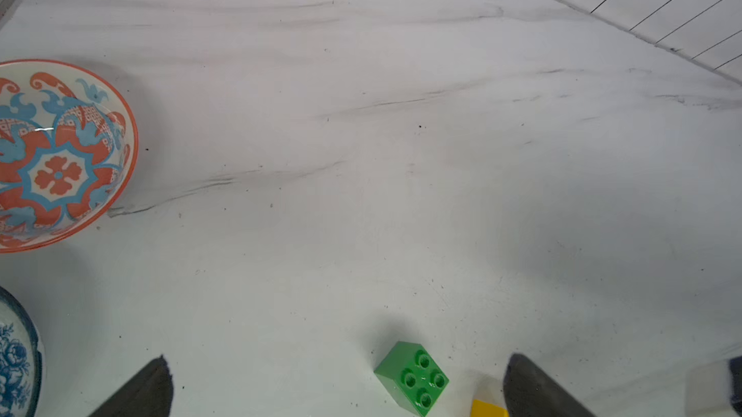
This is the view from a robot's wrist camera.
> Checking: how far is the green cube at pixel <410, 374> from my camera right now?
0.237 m.
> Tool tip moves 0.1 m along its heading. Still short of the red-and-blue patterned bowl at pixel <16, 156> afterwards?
Yes.
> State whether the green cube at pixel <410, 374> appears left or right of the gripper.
Right.
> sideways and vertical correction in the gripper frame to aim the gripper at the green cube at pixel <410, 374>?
Right by 0.060 m, down by 0.134 m.
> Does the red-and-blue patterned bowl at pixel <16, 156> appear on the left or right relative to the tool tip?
Left.
